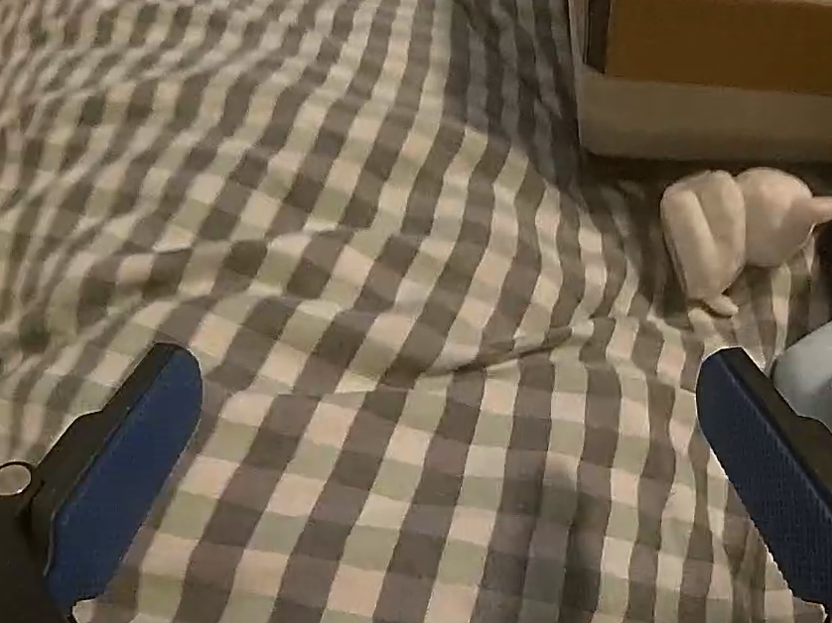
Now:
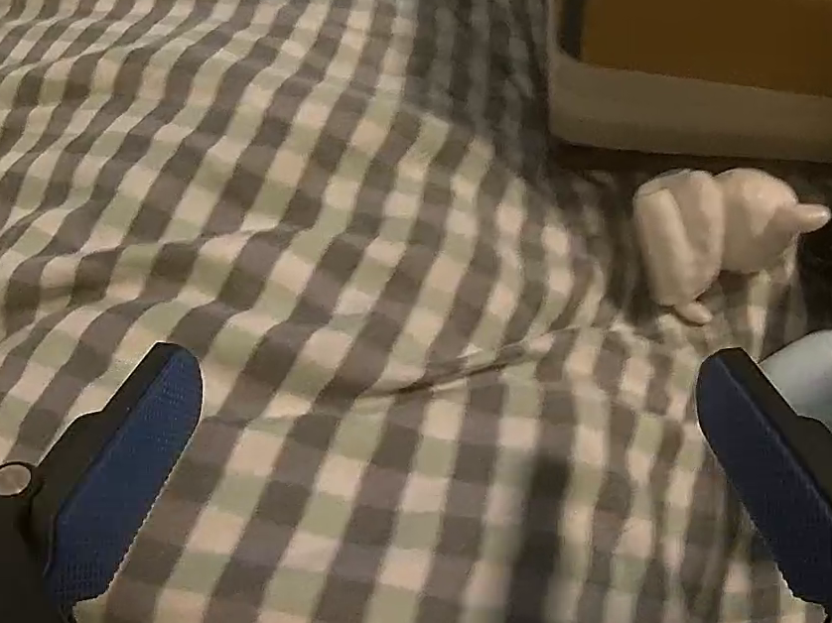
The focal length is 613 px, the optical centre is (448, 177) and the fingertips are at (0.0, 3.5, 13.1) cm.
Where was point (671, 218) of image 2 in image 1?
[696, 215]
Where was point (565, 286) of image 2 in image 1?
[602, 279]
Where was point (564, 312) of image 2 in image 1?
[603, 303]
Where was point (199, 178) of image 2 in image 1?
[262, 185]
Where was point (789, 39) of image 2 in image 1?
[796, 44]
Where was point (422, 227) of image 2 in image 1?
[469, 227]
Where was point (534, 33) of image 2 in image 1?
[559, 56]
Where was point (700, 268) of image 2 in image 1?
[725, 262]
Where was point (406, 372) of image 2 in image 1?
[462, 352]
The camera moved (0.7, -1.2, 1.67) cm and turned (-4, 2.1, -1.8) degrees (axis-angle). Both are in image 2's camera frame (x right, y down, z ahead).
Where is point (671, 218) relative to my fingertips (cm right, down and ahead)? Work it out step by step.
In image 1: (696, 215)
Lens distortion: small
With the camera's turn undone = (696, 215) rotated by (4, -2.1, 1.8) degrees = (669, 179)
Disparity in y = 179 - 218 = -39 px
Pixels from centre = 179 - 177 = 2 px
Depth = (focal length · move down - pixels from centre · move ahead) / disparity = (613 · (-1.2) - 2 · 1.67) / (-39) = (-735.6 - 3.34) / (-39) = -738.94 / (-39) = 18.9 cm
Right of the camera ≈ 7.2 cm
Down from the camera ≈ 1.3 cm
Offset = (right, down, depth) - fingertips = (7.2, 1.3, 18.9) - (0.0, 3.5, 13.1) = (7.2, -2.2, 5.8) cm
Would closing now pinch that exact spot? no
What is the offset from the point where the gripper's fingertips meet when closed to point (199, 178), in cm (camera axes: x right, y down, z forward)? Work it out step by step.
In image 1: (262, 185)
Lens distortion: small
With the camera's turn undone = (262, 185) rotated by (4, -2.1, 1.8) degrees = (237, 136)
Disparity in y = 136 - 178 = -42 px
Pixels from centre = 136 - 177 = -41 px
Depth = (focal length · move down - pixels from centre · move ahead) / disparity = (613 · (-1.2) - (-41) · 1.67) / (-42) = (-735.6 - (-68.47)) / (-42) = -667.13 / (-42) = 15.9 cm
Right of the camera ≈ -6.9 cm
Down from the camera ≈ 0.0 cm
Offset = (right, down, depth) - fingertips = (-6.9, 0.0, 15.9) - (0.0, 3.5, 13.1) = (-6.9, -3.5, 2.8) cm
Would closing now pinch that exact spot? no
